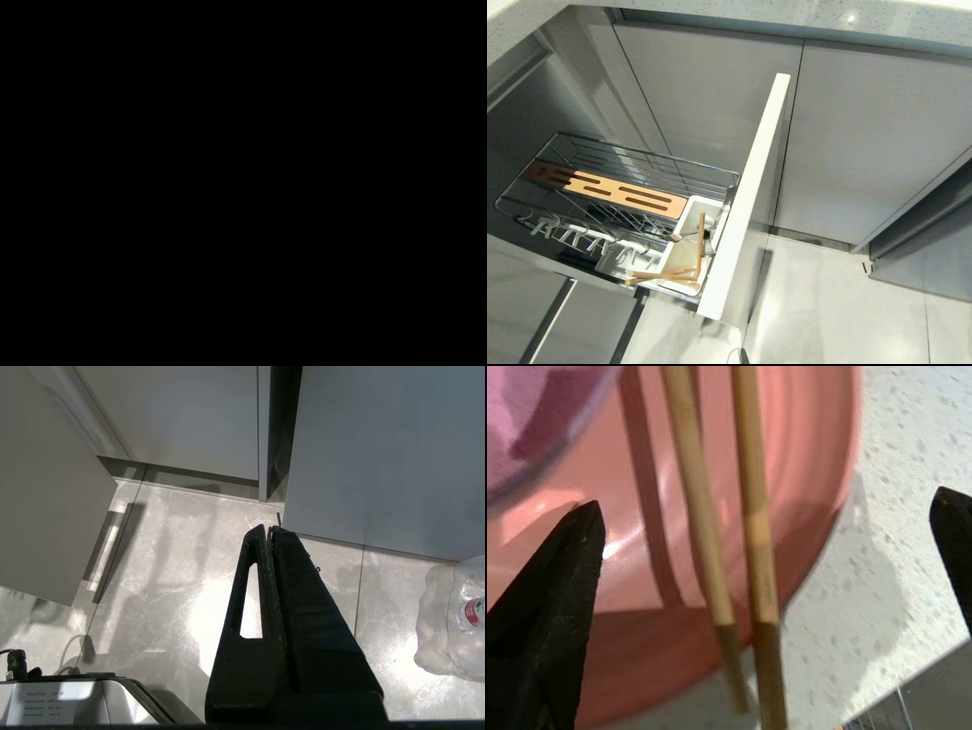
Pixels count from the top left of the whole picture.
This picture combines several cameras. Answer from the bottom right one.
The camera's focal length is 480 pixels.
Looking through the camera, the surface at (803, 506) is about 6 inches away.
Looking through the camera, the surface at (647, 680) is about 5 inches away.
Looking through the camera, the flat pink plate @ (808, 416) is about 6 inches away.
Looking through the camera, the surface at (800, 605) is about 7 inches away.
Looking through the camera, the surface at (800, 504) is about 6 inches away.
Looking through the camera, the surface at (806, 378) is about 6 inches away.
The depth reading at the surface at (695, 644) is 5 inches.
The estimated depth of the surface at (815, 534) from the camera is 6 inches.
